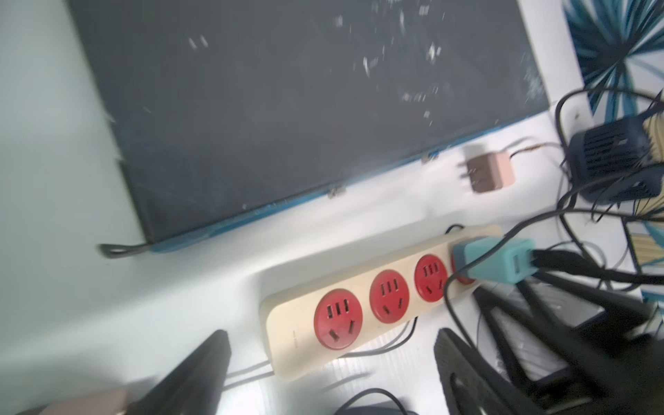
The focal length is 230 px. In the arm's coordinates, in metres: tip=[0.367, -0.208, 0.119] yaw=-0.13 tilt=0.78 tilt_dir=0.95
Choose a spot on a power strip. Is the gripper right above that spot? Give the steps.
Power strip: at (284, 324)
Where the gripper would land: (290, 308)
Gap right in the picture ≈ -0.004 m
Gap up in the picture ≈ -0.009 m
Picture right, in the arm's axes = (cos(yaw), sin(yaw)) = (cos(-0.13), sin(-0.13)) = (0.992, -0.130)
Picture up, in the arm's axes = (-sin(yaw), cos(yaw)) = (0.130, 0.992)
Move = gap right × picture right + gap up × picture up = -0.004 × (0.992, -0.130) + (-0.009) × (0.130, 0.992) = (-0.005, -0.008) m
New position = tip + move = (0.367, -0.208) + (-0.005, -0.008) = (0.362, -0.216) m
Length of the move = √((-0.005)² + (-0.008)²) = 0.009 m
Lined up (within 0.02 m)? 0.009 < 0.02, so yes
